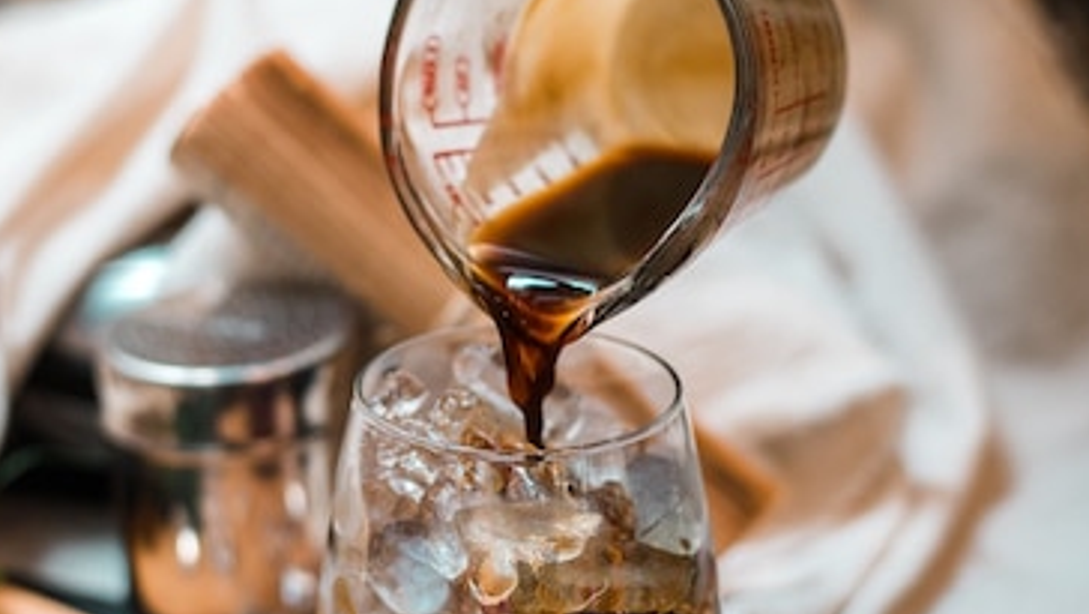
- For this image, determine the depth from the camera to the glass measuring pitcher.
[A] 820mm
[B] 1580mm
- A
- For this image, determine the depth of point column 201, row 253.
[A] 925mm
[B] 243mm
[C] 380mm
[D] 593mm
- A
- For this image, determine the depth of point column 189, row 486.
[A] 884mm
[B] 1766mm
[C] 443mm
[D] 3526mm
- A
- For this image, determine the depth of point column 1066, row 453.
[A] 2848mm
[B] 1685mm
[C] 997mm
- C
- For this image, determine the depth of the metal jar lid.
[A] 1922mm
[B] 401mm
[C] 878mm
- C
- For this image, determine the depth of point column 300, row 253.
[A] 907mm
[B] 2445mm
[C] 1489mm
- A
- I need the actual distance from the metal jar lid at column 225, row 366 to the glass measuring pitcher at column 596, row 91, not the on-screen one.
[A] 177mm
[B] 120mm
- B
